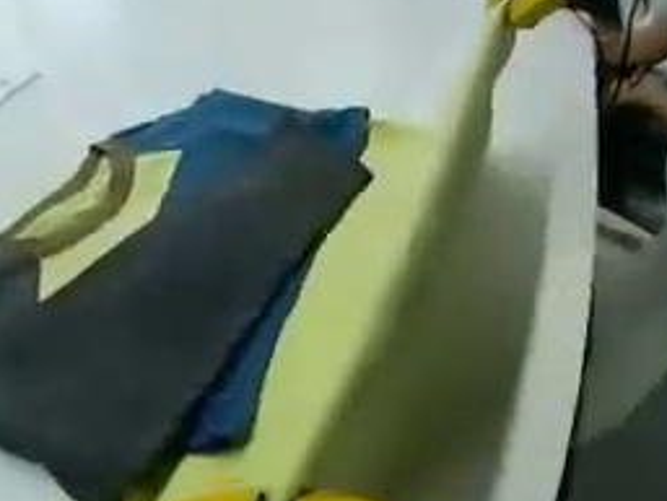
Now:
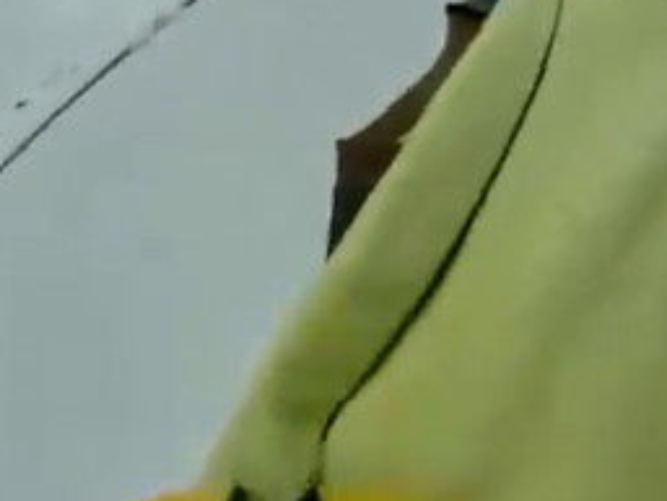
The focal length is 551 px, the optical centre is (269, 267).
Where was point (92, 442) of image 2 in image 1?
out of view
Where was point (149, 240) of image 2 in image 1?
out of view
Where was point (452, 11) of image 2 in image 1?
[89, 150]
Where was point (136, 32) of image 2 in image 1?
out of view
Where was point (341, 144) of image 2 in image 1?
out of view
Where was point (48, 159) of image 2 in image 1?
out of view
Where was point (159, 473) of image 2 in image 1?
out of view
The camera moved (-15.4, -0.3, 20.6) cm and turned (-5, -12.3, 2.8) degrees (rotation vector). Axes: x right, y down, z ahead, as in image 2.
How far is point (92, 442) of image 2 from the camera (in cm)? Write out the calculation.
Match in image 1: out of view, so can't triangulate
Estimated depth ≈ 15.5 cm
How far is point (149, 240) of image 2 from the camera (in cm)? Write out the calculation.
Match in image 1: out of view, so can't triangulate
Estimated depth ≈ 20.2 cm
